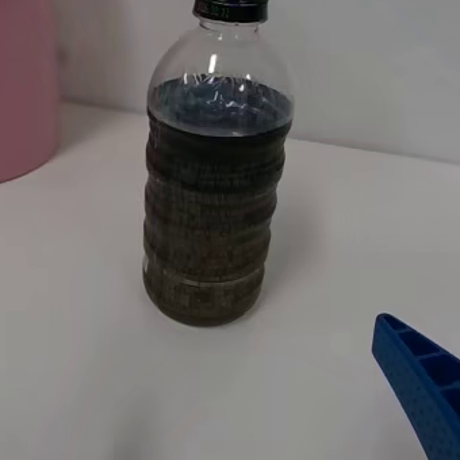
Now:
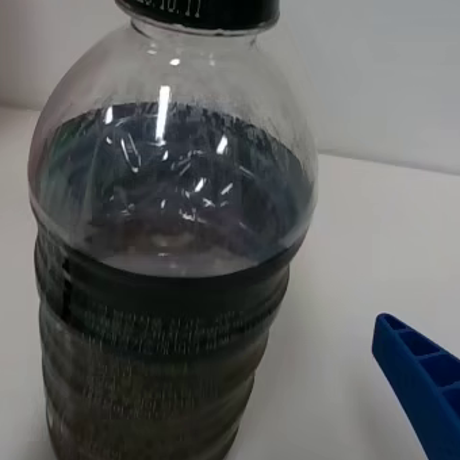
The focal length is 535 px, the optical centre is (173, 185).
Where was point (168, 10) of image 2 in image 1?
[215, 14]
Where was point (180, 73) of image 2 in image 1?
[221, 45]
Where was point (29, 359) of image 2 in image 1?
[130, 250]
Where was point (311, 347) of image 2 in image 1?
[321, 257]
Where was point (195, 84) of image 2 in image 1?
[228, 50]
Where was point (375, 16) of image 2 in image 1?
[383, 39]
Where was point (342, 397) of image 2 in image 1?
[338, 284]
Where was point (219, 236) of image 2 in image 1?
[238, 119]
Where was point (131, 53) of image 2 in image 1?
[199, 37]
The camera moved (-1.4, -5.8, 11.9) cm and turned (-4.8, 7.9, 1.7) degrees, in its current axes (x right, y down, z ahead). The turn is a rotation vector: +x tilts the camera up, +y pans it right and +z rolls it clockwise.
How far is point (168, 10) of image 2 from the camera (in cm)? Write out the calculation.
Match in image 1: (215, 14)
Lens distortion: small
With the camera's turn undone = (215, 14) rotated by (4.8, -7.9, -1.7) degrees = (135, -37)
Parallax in y = -37 − 10 = -47 px
Pixels from centre = -37 − 185 = -222 px
Depth = (focal length × move down − pixels from centre × move ahead) ÷ parallax = (535 × (-5.8) − (-222) × 11.9) ÷ (-47) = (-3103 − (-2641.8)) ÷ (-47) = -461.2 ÷ (-47) = 9.8 cm
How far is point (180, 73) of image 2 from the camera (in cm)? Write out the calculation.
Match in image 1: (221, 45)
Lens distortion: small
With the camera's turn undone = (221, 45) rotated by (4.8, -7.9, -1.7) degrees = (142, -4)
Parallax in y = -4 − 73 = -77 px
Pixels from centre = -4 − 185 = -189 px
Depth = (focal length × move down − pixels from centre × move ahead) ÷ parallax = (535 × (-5.8) − (-189) × 11.9) ÷ (-77) = (-3103 − (-2249.1)) ÷ (-77) = -853.9 ÷ (-77) = 11.1 cm
